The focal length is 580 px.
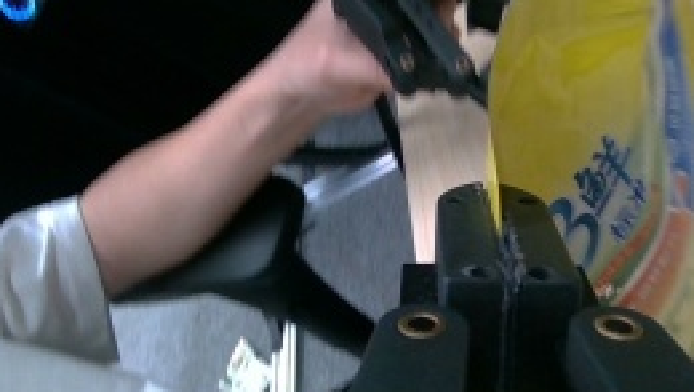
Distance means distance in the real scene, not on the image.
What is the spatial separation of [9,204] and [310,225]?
671 millimetres

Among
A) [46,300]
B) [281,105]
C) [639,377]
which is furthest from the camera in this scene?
[46,300]

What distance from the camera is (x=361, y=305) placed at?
1307 millimetres

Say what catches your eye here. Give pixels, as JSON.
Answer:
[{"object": "yellow film", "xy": [607, 118]}]

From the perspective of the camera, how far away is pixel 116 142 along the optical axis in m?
1.39

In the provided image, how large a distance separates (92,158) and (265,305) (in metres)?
0.99

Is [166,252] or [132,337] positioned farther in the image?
[132,337]

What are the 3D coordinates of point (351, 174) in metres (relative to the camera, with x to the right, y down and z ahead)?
(0.015, -0.056, 1.515)

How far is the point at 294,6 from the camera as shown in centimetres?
116.8

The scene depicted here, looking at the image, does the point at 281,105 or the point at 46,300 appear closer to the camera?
the point at 281,105

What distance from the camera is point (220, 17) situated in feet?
3.96

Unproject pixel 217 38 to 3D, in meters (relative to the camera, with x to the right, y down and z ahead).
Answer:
(-0.264, -0.328, 1.248)

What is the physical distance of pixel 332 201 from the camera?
1.53 meters

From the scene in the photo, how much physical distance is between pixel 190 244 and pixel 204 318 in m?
1.33

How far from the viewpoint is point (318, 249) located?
4.911ft

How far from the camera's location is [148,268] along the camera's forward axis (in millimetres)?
487

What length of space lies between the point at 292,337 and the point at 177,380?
0.46 meters

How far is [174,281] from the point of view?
0.50 meters
